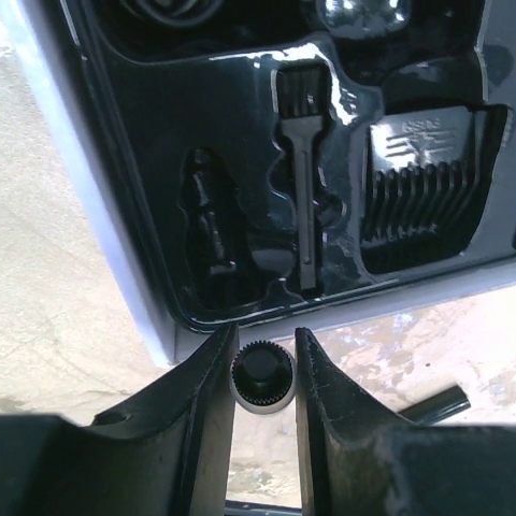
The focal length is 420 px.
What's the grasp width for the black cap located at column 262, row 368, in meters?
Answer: 0.017 m
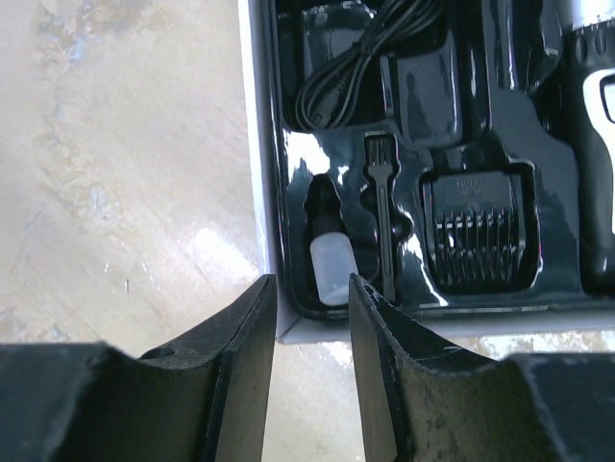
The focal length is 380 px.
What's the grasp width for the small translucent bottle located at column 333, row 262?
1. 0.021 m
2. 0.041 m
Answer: 1. 0.021 m
